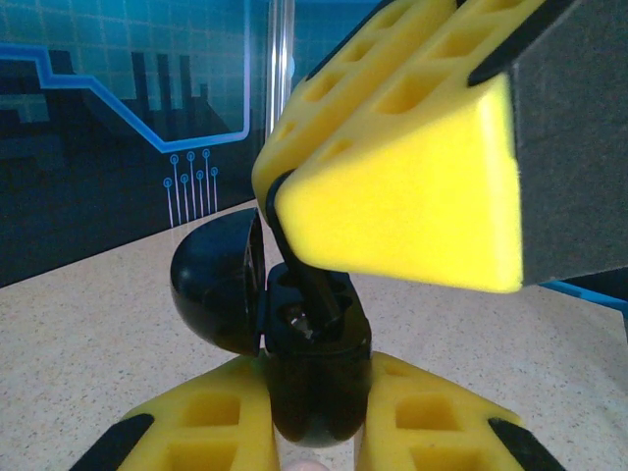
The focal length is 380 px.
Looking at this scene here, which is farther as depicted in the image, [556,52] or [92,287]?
[92,287]

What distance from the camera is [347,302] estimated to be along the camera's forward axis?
8.0cm

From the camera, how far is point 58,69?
490 mm

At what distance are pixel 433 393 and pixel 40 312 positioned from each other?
53.1cm

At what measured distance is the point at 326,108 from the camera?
76 mm

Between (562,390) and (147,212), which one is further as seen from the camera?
(147,212)

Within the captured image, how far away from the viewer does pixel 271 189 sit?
2.75 inches

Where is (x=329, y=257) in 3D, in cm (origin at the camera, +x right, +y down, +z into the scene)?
(0.3, 0.4, 6.5)

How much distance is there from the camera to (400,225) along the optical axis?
0.191ft

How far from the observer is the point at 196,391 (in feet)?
0.221

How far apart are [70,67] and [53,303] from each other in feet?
1.017

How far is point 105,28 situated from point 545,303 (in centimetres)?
73.9

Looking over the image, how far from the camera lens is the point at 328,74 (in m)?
0.087

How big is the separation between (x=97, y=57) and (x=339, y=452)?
0.575 metres

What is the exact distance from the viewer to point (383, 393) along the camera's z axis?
2.63 inches

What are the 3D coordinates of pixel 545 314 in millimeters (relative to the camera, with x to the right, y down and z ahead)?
(325, 112, 533)

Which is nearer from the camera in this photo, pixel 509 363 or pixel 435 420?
pixel 435 420
